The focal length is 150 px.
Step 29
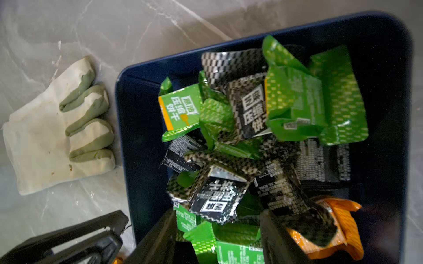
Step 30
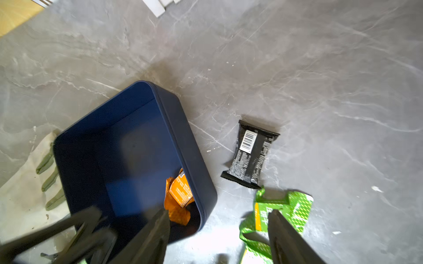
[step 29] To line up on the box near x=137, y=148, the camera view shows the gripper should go up.
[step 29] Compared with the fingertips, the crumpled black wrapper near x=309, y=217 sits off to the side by 0.067 metres to the right.
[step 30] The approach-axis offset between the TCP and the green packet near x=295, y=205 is 0.069 metres.
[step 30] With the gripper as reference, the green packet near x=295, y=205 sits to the right.
